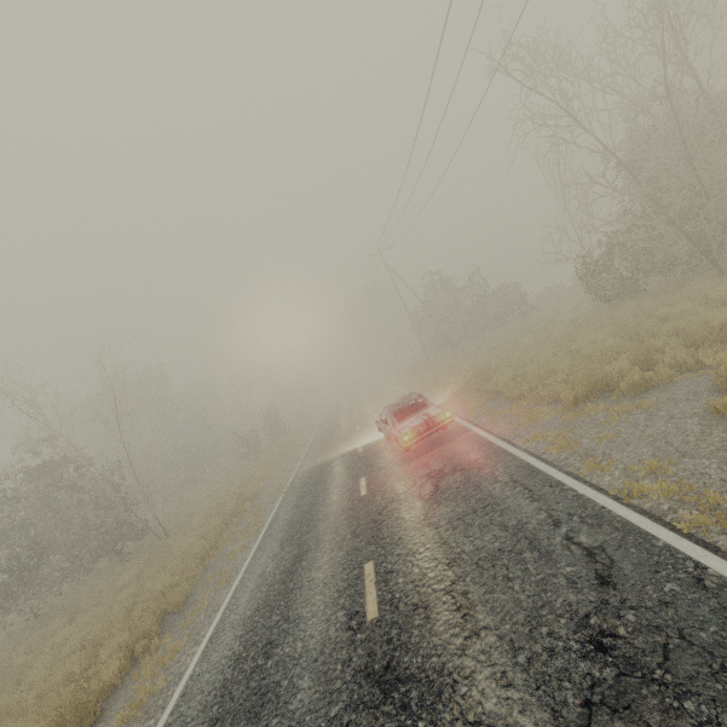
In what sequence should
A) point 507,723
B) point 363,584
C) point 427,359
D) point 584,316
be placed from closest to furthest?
point 507,723
point 363,584
point 584,316
point 427,359

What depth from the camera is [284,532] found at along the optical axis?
35.6ft

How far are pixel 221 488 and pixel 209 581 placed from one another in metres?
16.6

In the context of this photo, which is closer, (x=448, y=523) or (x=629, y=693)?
(x=629, y=693)

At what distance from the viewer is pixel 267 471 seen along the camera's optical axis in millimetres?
23450

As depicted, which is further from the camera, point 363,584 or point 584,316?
point 584,316

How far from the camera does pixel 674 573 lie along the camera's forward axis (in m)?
3.81

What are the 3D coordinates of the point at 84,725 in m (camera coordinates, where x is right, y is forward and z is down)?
(-4.95, 6.77, 6.42)

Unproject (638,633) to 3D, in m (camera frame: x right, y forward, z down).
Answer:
(2.45, 3.40, 2.41)

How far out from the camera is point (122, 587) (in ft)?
47.7

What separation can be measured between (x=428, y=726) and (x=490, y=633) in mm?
1081

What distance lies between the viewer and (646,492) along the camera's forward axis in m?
5.24

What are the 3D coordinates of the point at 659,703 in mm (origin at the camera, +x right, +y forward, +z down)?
(2205, 2829, 2537)

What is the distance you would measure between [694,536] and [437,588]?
3.07 meters

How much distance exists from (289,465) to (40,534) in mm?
11870

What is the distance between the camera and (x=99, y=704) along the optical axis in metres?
6.81

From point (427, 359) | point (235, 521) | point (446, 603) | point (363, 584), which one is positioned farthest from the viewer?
point (427, 359)

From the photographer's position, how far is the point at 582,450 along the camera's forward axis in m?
7.32

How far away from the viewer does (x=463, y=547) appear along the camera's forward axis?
19.2 feet

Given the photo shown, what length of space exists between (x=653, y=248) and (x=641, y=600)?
16484 millimetres

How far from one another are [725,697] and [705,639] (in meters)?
0.49
